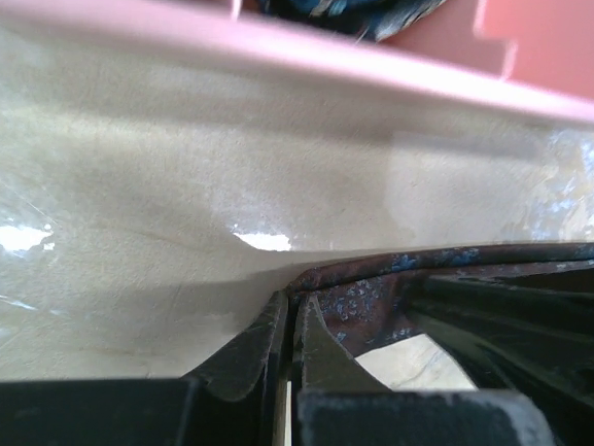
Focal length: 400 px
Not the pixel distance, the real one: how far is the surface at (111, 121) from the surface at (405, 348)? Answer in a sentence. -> It's about 0.168 metres.
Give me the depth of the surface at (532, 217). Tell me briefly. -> Roughly 0.223 metres.
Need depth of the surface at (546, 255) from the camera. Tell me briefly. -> 0.229 metres.
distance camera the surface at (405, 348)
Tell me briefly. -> 0.204 metres or so.
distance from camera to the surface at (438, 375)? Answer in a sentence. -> It's 0.221 metres away.
